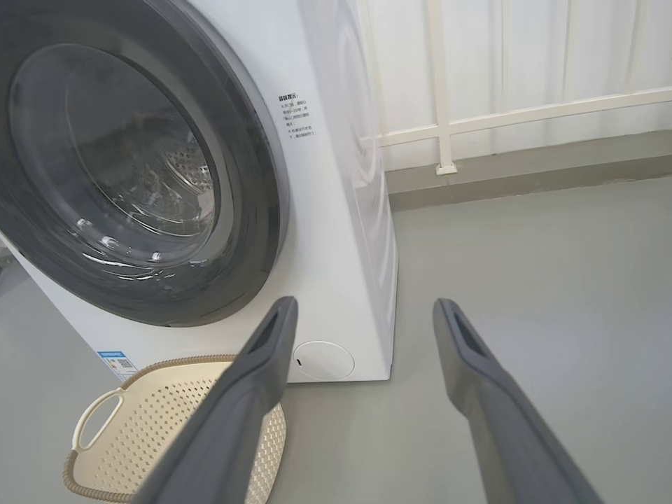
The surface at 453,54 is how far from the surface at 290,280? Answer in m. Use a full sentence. In the real scene, the surface at 290,280 and the surface at 453,54 are separated by 0.85m, point to point.
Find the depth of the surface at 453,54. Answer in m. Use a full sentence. The estimated depth of the surface at 453,54 from the camera is 0.94m.
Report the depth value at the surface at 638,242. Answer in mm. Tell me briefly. The camera is separated from the surface at 638,242 by 682mm.
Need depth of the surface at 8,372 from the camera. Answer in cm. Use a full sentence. The range from the camera to the surface at 8,372 is 89cm.
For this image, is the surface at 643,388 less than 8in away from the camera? nope
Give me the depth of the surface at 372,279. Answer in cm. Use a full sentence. Seen from the camera, the surface at 372,279 lies at a depth of 49cm.
